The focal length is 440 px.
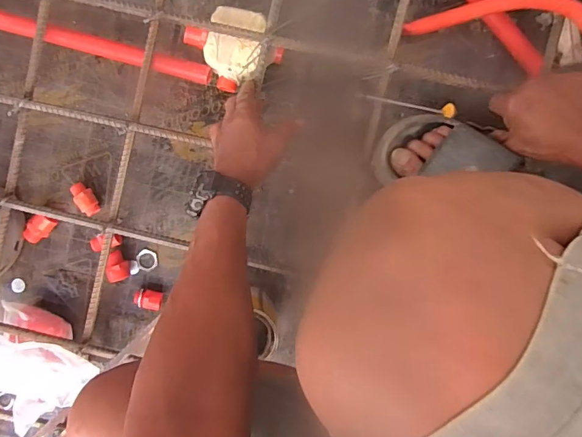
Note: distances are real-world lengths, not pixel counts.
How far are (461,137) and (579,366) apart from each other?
427 millimetres

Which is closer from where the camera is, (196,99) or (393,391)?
(393,391)

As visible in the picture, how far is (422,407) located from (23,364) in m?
0.601

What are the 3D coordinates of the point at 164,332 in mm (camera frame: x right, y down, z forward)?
(-105, 91, 349)

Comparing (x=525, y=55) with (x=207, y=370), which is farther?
(x=525, y=55)

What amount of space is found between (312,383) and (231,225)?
0.788ft

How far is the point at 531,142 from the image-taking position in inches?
20.56

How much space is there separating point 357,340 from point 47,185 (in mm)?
607

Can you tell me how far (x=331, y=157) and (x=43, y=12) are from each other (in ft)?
1.489

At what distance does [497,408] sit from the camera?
17.2 cm

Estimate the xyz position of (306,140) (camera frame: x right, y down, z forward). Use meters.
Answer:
(0.016, -0.116, 0.652)

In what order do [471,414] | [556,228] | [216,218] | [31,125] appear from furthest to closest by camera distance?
[31,125] > [216,218] > [556,228] > [471,414]

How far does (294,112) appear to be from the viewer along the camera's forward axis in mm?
643

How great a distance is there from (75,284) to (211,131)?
0.331 metres

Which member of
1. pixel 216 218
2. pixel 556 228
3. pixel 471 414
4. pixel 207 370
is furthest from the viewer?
pixel 216 218

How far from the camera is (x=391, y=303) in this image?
0.184 m

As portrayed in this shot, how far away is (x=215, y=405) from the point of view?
0.318 metres

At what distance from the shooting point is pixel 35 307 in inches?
24.78

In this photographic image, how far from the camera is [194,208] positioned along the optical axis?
0.461m

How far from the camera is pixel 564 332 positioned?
17.9 centimetres

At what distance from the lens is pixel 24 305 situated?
62.6cm

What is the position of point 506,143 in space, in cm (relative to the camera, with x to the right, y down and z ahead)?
(25.2, -9.2, 57.3)
